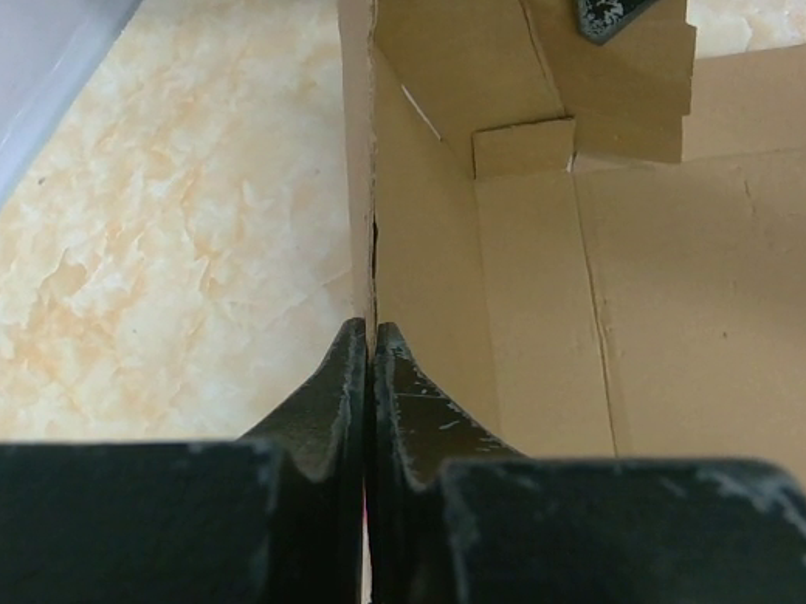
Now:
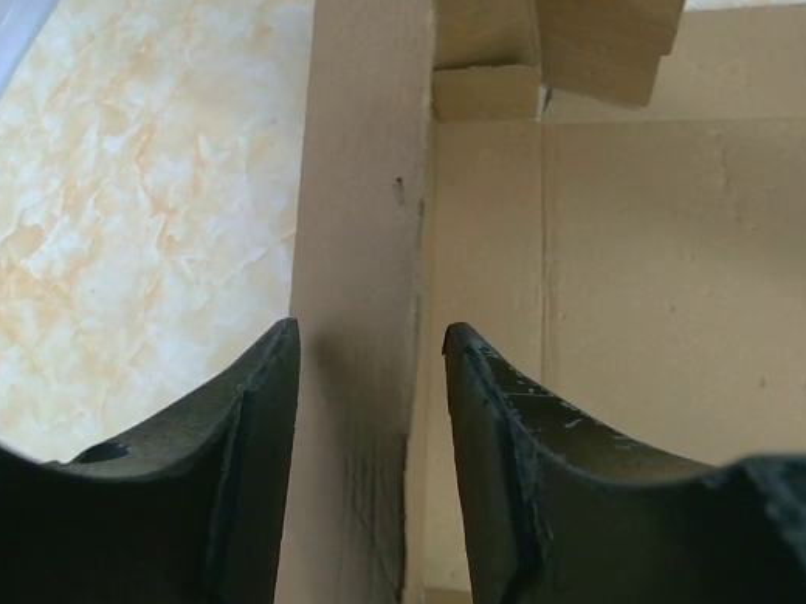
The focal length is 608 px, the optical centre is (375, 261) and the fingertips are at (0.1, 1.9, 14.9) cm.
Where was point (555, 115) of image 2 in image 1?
[584, 164]
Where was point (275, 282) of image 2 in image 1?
[316, 327]
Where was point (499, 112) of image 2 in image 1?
[531, 166]
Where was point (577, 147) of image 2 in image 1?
[609, 191]
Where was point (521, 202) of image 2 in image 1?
[563, 247]
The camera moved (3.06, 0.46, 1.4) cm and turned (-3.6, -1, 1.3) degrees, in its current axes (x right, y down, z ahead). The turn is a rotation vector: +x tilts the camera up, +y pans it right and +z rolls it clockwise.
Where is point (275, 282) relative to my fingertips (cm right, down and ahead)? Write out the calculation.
Same point in image 1: (316, 327)
Lens distortion: small
With the camera's turn undone = (316, 327) rotated by (3.6, 1, -1.3) degrees = (328, 290)
Disparity in x = 328 - 275 = 53 px
Pixels from centre = 328 - 375 = -47 px
Depth = (focal length * move right - pixels from centre * move ahead) / disparity = (608 * 3.06 - (-47) * 1.4) / 53 = (1860.48 - (-65.8)) / 53 = 1926.28 / 53 = 36.3 cm
Right of the camera = (x - centre x) * depth / focal length = (275 - 375) * 36.3 / 608 = -6.0 cm
Down from the camera = (y - centre y) * depth / focal length = (282 - 261) * 36.3 / 608 = 1.3 cm
From the fingertips = (right, down, depth) - fingertips = (-6.0, 1.3, 36.3) - (0.1, 1.9, 14.9) = (-6.1, -0.6, 21.4) cm
Would the fingertips close on that exact spot? no
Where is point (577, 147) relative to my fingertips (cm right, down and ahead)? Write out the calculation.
Same point in image 1: (609, 191)
Lens distortion: small
With the camera's turn undone = (609, 191) rotated by (3.6, 1, -1.3) degrees = (621, 146)
Disparity in x = 621 - 577 = 44 px
Pixels from centre = 621 - 375 = 246 px
Depth = (focal length * move right - pixels from centre * move ahead) / disparity = (608 * 3.06 - 246 * 1.4) / 44 = (1860.48 - 344.4) / 44 = 1516.08 / 44 = 34.5 cm
Right of the camera = (x - centre x) * depth / focal length = (577 - 375) * 34.5 / 608 = 11.5 cm
Down from the camera = (y - centre y) * depth / focal length = (147 - 261) * 34.5 / 608 = -6.5 cm
From the fingertips = (right, down, depth) - fingertips = (11.5, -6.5, 34.5) - (0.1, 1.9, 14.9) = (11.4, -8.4, 19.6) cm
Would the fingertips close on that exact spot? no
